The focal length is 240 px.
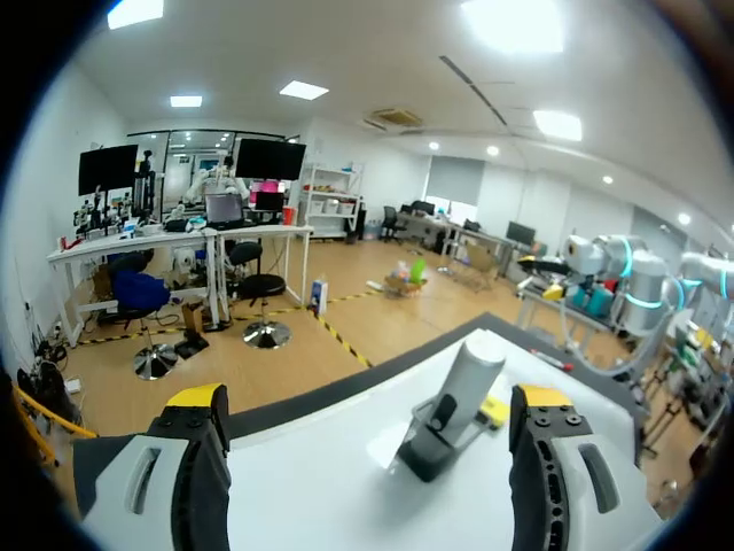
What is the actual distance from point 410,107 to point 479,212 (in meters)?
2.91

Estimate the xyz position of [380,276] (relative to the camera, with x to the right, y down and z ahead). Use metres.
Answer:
(0.097, -0.113, 3.372)

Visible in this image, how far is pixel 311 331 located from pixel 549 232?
4668 mm

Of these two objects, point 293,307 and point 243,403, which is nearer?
point 243,403

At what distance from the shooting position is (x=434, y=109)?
290.5 centimetres

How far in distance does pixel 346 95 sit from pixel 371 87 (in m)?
0.56

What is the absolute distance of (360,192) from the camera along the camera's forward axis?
510.3 centimetres

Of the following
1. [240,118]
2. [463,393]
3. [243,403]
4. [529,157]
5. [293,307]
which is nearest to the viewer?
[463,393]

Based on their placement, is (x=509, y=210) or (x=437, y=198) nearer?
(x=509, y=210)

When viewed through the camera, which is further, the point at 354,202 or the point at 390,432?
the point at 354,202

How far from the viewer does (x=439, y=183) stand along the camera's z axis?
5.64 meters

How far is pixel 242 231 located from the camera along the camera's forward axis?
5.062 ft

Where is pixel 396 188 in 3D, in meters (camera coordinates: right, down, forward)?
(0.558, -2.313, 5.566)

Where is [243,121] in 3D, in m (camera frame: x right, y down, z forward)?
(-2.840, -3.580, 3.877)

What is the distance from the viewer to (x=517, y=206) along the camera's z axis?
4.27 metres

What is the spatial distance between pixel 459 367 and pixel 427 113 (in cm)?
408.6

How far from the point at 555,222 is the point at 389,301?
3.85 meters

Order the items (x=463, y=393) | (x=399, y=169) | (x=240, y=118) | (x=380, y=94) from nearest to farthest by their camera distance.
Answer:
(x=463, y=393)
(x=380, y=94)
(x=240, y=118)
(x=399, y=169)

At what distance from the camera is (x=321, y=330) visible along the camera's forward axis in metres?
1.92

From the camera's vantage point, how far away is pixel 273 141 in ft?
5.60

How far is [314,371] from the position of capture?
1.47m

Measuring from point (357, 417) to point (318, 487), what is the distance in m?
0.14

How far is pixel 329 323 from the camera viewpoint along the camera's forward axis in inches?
80.20
